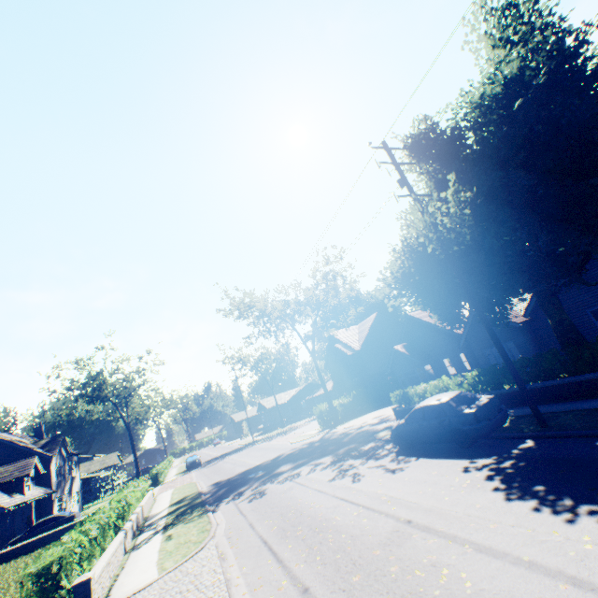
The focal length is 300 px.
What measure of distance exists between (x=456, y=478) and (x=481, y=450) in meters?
2.09

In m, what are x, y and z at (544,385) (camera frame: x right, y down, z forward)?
(9.55, 3.36, 11.64)

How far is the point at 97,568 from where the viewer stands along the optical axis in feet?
29.3

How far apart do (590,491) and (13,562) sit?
101 ft

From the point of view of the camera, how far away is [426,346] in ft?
96.5

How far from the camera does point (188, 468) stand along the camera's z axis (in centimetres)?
3888

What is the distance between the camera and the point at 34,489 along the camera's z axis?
28.3 meters

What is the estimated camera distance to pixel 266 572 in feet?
22.6

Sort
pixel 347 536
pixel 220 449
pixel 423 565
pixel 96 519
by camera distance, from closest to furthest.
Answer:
pixel 423 565 → pixel 347 536 → pixel 96 519 → pixel 220 449

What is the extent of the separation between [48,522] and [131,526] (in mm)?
18174

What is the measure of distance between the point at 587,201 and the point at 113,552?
62.0 feet

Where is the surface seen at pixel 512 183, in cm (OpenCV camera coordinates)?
(680, -368, 952)

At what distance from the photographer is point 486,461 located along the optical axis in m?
8.62

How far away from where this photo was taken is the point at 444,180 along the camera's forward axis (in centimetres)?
1405

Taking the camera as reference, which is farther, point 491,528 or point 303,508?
point 303,508

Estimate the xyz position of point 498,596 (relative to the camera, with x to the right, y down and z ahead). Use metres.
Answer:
(2.72, 4.05, 4.07)

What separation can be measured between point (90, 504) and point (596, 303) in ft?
208

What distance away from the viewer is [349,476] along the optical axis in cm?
1188

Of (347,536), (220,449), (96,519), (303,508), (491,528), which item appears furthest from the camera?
(220,449)

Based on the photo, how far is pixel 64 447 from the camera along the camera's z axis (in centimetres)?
3653

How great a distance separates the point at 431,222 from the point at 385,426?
1421 cm

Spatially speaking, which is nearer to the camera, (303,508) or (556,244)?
(303,508)

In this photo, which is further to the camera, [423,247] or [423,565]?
[423,247]
